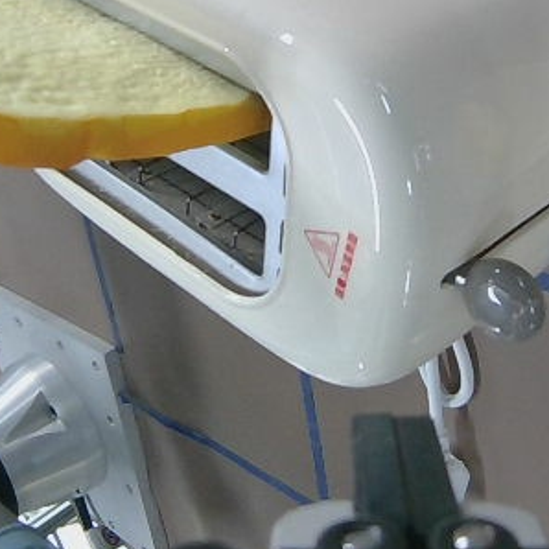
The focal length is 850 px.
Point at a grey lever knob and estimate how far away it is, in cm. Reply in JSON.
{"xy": [503, 297], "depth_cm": 22.8}
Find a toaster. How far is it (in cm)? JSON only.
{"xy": [450, 48], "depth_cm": 23.1}
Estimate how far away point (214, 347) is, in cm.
65.2
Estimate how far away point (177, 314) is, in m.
0.673
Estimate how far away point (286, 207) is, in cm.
25.2
